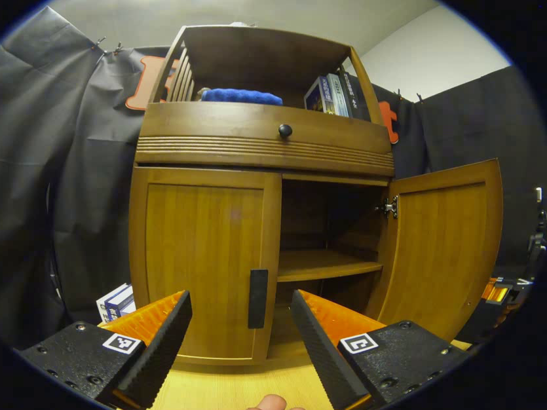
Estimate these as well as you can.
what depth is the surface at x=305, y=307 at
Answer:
Along the camera's viewing axis, the surface at x=305, y=307 is 0.125 meters out.
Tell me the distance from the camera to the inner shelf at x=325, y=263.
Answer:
In camera coordinates, the inner shelf at x=325, y=263 has a depth of 0.482 meters.
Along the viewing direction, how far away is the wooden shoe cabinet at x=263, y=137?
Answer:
Along the camera's viewing axis, the wooden shoe cabinet at x=263, y=137 is 0.357 meters out.
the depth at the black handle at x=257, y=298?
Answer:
The camera is separated from the black handle at x=257, y=298 by 0.320 meters.
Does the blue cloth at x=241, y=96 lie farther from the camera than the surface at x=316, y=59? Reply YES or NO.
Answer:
NO
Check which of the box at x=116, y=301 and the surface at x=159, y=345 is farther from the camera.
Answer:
Seen from the camera, of the box at x=116, y=301 and the surface at x=159, y=345 the further one is the box at x=116, y=301.
